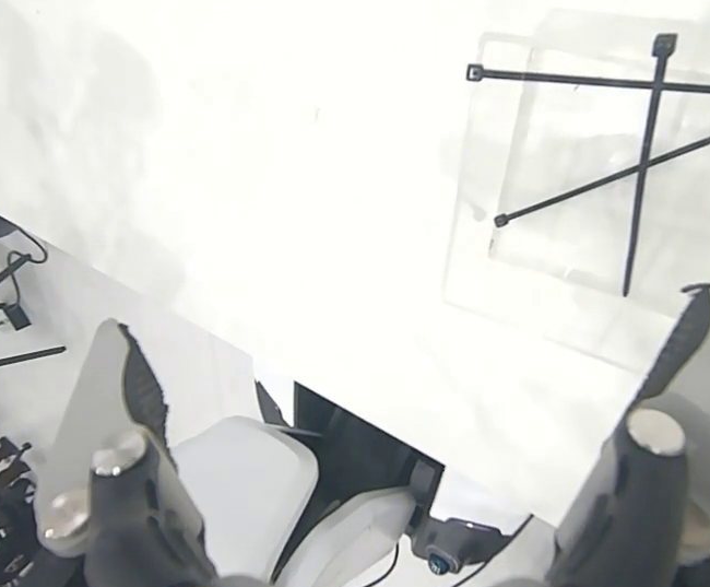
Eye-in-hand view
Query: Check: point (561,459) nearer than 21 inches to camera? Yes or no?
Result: yes
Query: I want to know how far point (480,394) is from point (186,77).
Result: 9.1 inches
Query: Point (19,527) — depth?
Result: 150.4 inches
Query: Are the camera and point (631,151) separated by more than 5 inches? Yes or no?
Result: yes
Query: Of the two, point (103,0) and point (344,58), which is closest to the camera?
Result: point (344,58)
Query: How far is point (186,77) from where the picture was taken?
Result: 10.8 inches
